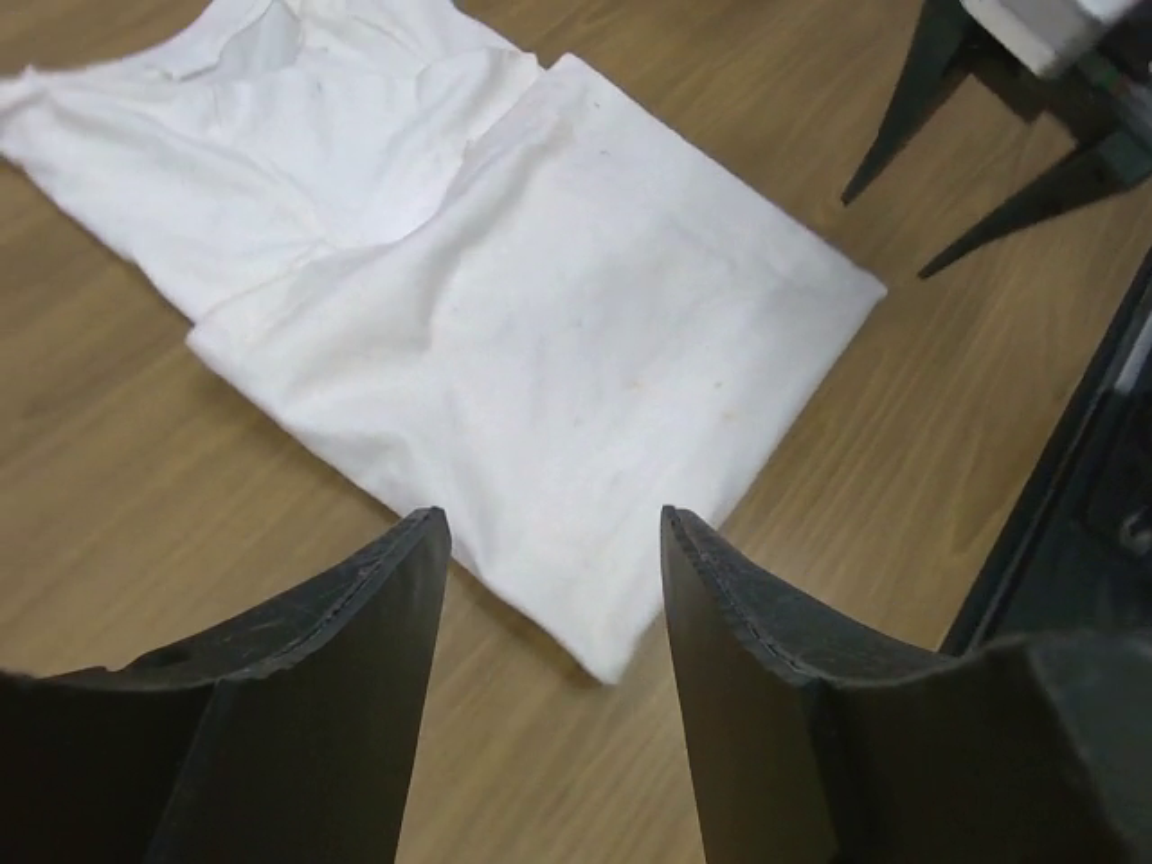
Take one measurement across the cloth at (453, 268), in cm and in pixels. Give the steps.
Actual size ≈ 40.1 cm
Edges: (158, 49), (747, 487)
Size in the image = sqrt((747 - 158)^2 + (487 - 49)^2) = 734 px
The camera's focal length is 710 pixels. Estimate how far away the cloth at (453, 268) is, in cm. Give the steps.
Distance from the camera = focal length * actual size / size in the image = 710 * 40.1 / 734 = 38.8 cm
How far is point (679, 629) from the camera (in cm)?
11.6
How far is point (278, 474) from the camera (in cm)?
32.0
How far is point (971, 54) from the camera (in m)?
0.285
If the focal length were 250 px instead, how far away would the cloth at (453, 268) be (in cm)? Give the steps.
Distance from the camera = focal length * actual size / size in the image = 250 * 40.1 / 734 = 13.7 cm
